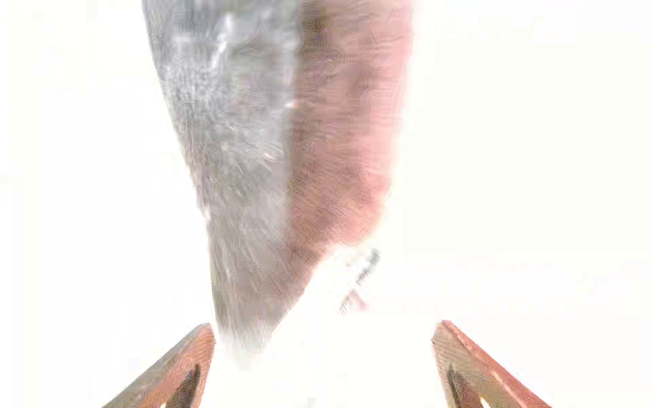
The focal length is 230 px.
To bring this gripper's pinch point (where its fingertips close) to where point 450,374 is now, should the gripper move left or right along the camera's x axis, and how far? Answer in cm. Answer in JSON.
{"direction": "right", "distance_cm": 4.6}

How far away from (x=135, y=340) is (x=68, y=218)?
0.291 ft

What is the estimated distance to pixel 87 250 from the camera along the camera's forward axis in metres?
0.13

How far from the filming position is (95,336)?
0.467ft

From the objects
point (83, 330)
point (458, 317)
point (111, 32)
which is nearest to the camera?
point (111, 32)

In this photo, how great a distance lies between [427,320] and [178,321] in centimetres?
19.5

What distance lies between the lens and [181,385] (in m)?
0.08

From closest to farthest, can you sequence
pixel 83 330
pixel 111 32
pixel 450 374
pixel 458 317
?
pixel 450 374 < pixel 111 32 < pixel 83 330 < pixel 458 317

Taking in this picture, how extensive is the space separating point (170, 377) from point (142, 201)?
109mm

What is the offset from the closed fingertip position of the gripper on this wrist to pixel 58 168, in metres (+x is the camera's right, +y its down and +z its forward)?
(-0.135, -0.066, 0.021)

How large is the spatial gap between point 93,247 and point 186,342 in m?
0.10

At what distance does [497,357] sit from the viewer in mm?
195

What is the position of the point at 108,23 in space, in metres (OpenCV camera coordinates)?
(-0.107, -0.083, 0.113)

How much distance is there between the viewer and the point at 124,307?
0.488ft

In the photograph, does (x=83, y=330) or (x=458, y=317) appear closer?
(x=83, y=330)

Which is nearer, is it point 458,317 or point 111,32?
point 111,32

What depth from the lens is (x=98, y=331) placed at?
0.14 meters

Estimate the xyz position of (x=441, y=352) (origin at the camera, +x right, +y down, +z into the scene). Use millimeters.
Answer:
(46, 54, 88)

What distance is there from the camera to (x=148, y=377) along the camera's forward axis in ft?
0.21

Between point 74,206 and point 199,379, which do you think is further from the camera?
point 74,206

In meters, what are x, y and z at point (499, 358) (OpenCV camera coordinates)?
(0.151, 0.125, 0.195)

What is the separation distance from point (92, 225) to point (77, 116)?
55 millimetres

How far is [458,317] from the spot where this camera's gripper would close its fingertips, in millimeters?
146

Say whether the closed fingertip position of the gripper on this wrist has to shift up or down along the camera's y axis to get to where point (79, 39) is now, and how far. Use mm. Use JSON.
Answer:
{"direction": "up", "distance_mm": 123}

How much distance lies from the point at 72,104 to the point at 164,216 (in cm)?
6.8

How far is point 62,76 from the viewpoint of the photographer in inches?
4.30

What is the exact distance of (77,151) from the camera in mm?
119
